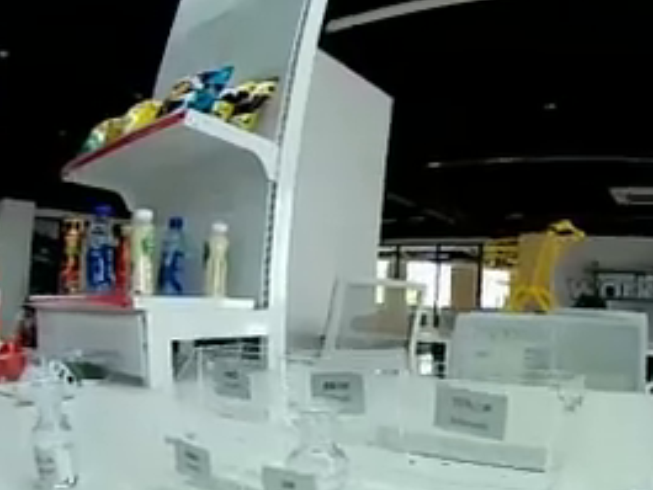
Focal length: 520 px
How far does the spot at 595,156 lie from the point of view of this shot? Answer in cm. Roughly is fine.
Depth: 459 centimetres.
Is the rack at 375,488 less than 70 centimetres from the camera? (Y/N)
Y
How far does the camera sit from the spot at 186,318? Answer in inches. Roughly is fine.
About 41 inches from the camera.
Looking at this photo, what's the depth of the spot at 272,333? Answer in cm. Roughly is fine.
It's roughly 123 centimetres from the lens.
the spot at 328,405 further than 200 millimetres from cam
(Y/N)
Y
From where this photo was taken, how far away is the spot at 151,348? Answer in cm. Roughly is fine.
Depth: 96 centimetres.
